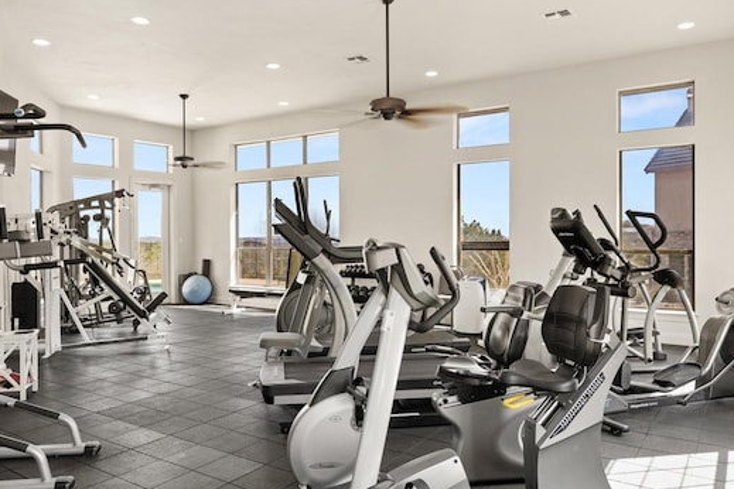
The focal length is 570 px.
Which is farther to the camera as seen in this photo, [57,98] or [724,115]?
[57,98]

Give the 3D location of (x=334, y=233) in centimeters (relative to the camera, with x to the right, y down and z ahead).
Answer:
(-56, -18, 972)

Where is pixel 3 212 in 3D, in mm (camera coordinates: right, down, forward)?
(-1909, -166, 2978)

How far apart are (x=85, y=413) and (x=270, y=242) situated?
22.1ft

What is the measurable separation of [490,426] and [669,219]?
513cm

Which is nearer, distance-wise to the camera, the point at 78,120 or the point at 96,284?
the point at 96,284

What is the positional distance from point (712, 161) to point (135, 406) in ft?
20.8

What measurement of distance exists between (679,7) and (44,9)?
19.8 feet

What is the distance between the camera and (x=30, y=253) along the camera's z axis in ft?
9.51

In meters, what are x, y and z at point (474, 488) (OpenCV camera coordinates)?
(0.53, 1.21, 2.78)

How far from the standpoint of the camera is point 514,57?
6.89 m

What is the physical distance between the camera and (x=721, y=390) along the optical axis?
420cm

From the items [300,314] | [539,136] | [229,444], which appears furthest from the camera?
[539,136]

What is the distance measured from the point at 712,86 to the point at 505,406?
543cm

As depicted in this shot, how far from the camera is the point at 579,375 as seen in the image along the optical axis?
102 inches

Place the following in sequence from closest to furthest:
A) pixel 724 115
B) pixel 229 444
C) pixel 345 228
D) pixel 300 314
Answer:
pixel 229 444 → pixel 300 314 → pixel 724 115 → pixel 345 228

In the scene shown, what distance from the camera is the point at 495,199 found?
25.9ft

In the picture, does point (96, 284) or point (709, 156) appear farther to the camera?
point (96, 284)

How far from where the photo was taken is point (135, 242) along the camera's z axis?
10.4m

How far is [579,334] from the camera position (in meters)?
2.64

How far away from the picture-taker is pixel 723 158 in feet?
20.5

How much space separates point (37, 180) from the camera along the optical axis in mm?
8701

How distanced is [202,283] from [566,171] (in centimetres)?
692
